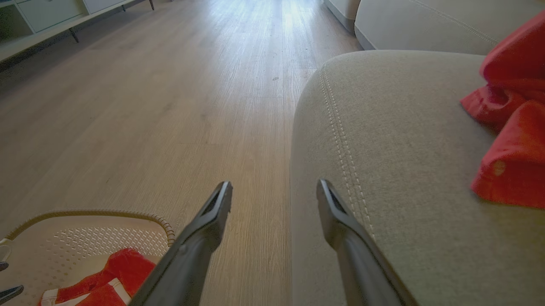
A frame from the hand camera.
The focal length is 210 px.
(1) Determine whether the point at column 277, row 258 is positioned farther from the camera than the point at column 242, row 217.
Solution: No
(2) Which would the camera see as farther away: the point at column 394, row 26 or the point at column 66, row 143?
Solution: point at column 394, row 26
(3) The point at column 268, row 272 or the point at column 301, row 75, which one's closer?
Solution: point at column 268, row 272
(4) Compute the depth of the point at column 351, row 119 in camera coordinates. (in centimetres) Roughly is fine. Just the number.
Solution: 21
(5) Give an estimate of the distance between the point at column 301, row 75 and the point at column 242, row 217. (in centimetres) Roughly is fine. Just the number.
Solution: 78
